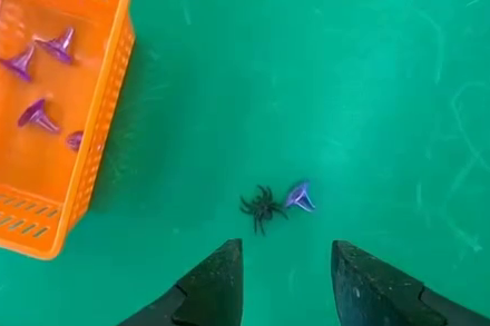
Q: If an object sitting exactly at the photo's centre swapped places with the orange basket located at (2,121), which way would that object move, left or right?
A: left
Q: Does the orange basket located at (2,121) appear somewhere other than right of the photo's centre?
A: yes
